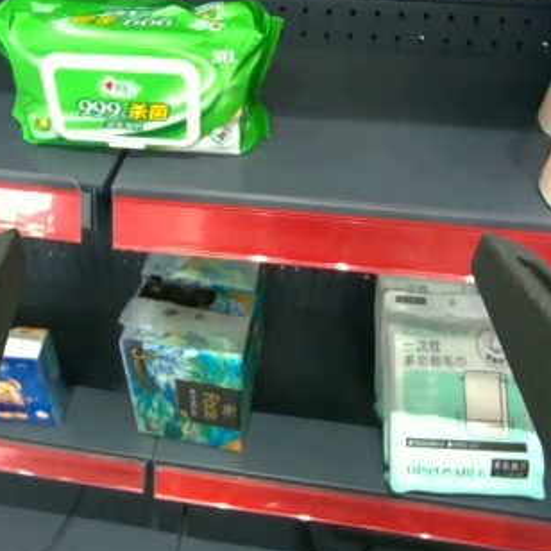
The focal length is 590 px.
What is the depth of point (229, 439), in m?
0.690
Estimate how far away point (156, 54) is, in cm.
40.8
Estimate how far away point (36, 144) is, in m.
0.477
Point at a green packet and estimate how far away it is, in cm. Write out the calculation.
Location: (140, 70)
Edges: (11, 67), (263, 78)
Span in the image = √((263 − 11)² + (78 − 67)²) = 252 px
Actual span ≈ 18.5 cm
Distance = focal length × actual span / span in the image = 590 × 18.5 / 252 = 43.3 cm
